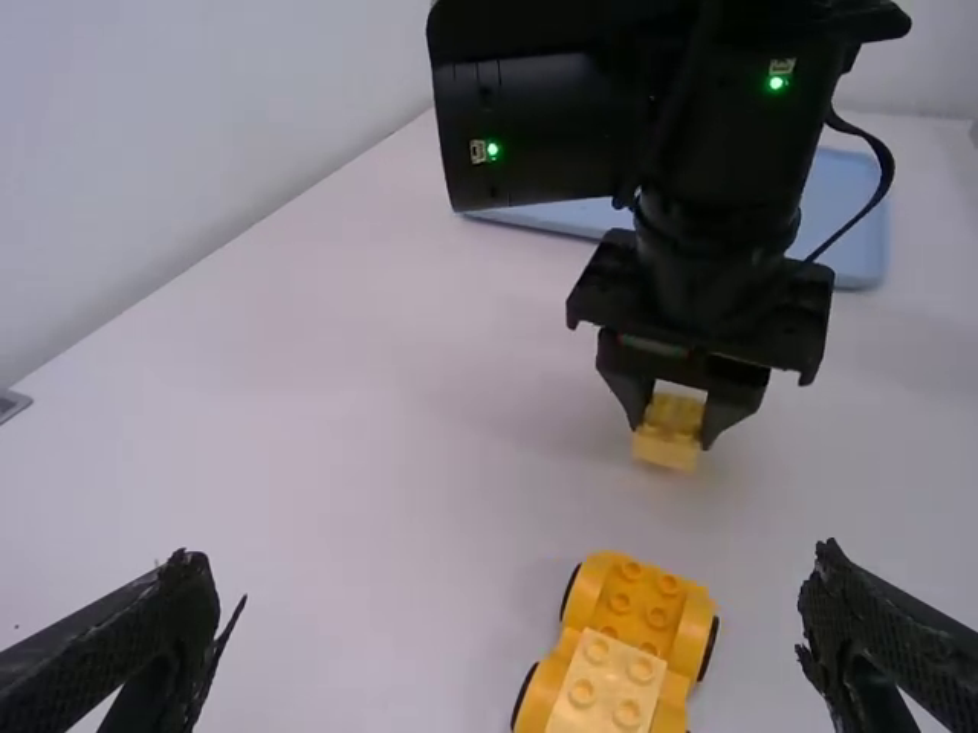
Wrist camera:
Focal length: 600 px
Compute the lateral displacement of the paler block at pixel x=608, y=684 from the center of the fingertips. 3.7 cm right.
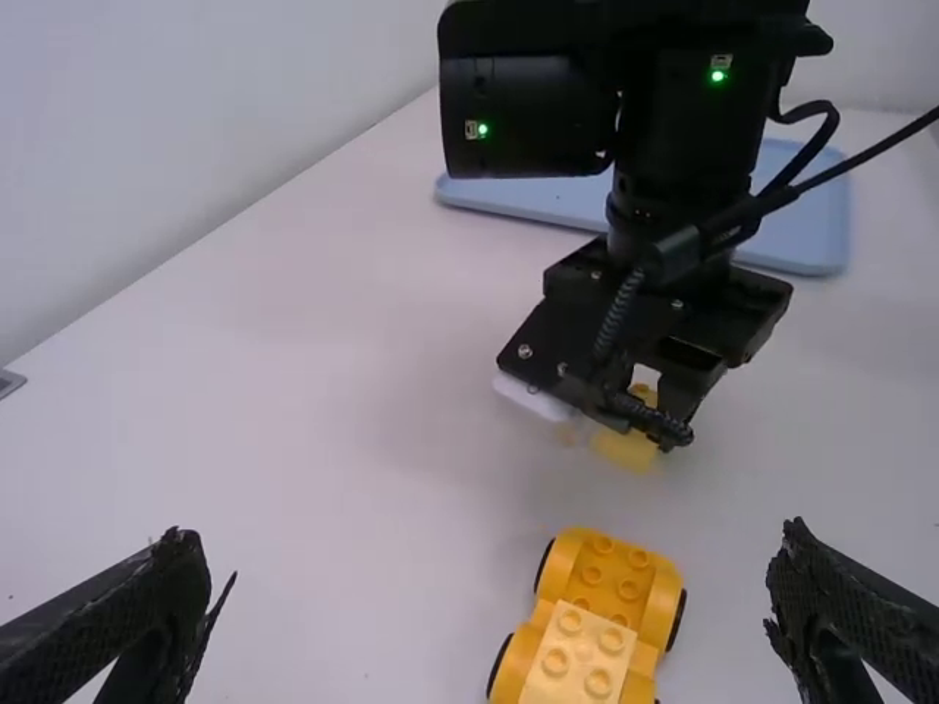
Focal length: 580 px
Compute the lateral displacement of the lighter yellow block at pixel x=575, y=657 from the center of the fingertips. 3.3 cm right.
